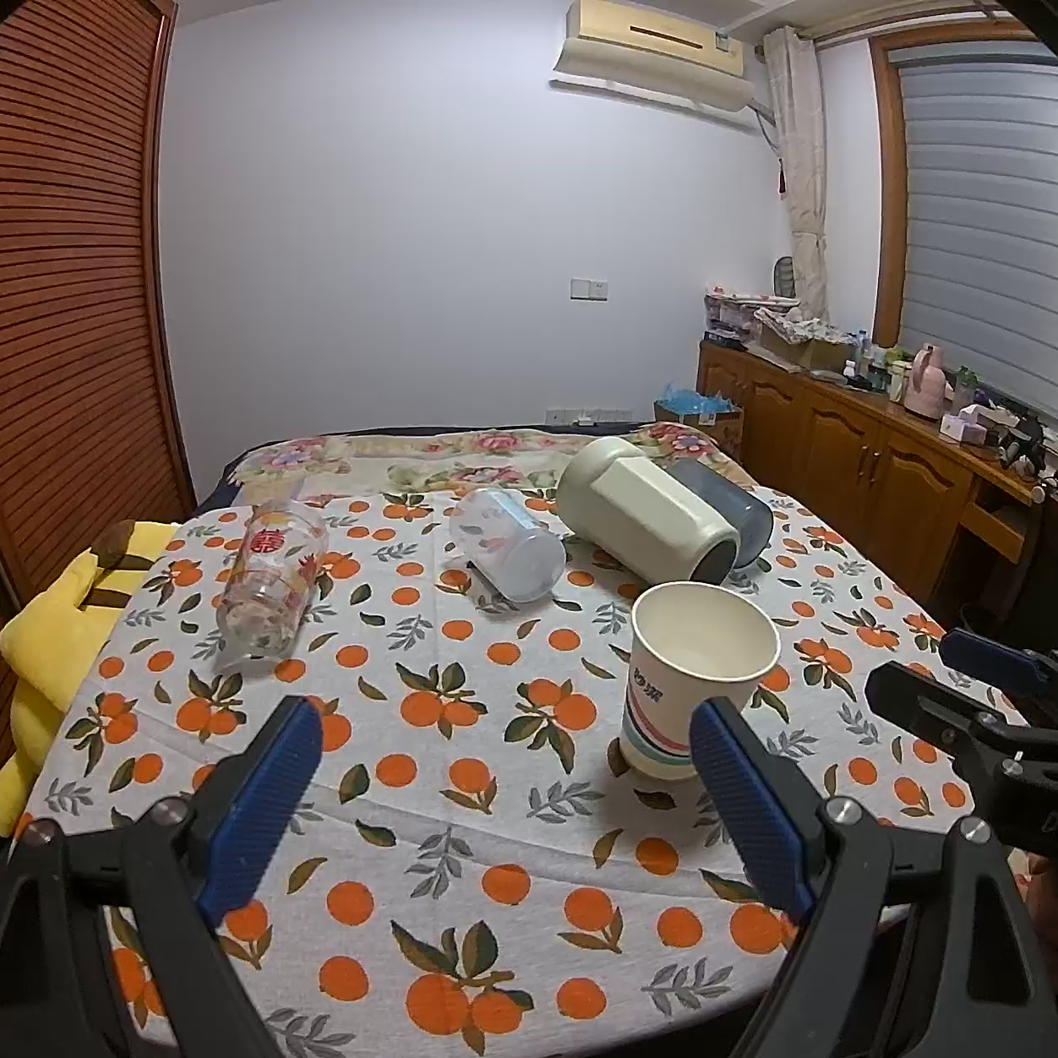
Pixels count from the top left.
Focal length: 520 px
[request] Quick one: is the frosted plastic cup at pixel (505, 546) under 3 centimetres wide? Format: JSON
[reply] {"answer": false}
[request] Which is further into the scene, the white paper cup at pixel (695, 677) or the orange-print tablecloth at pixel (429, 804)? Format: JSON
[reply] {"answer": "orange-print tablecloth"}
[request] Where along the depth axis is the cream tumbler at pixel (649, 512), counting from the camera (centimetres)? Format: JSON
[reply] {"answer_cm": 36.2}
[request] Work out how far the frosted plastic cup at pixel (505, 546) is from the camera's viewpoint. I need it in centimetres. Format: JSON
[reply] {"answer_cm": 35.3}
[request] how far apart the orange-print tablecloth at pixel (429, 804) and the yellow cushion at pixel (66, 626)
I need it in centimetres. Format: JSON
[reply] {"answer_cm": 47.6}
